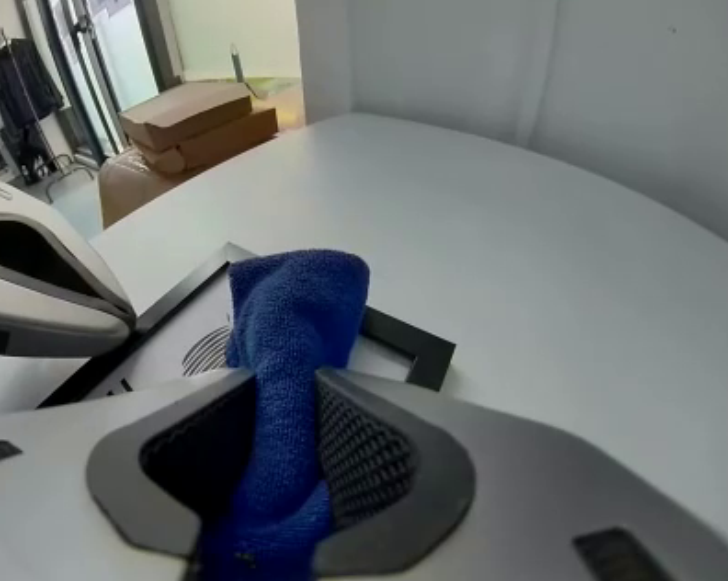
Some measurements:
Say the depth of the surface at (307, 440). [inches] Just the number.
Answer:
3.9
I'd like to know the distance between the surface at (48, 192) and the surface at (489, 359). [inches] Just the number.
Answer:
131.8
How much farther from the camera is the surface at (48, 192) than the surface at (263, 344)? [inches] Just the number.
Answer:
51.9
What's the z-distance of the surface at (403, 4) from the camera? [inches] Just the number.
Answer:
10.5
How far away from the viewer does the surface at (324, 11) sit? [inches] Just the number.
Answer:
11.3
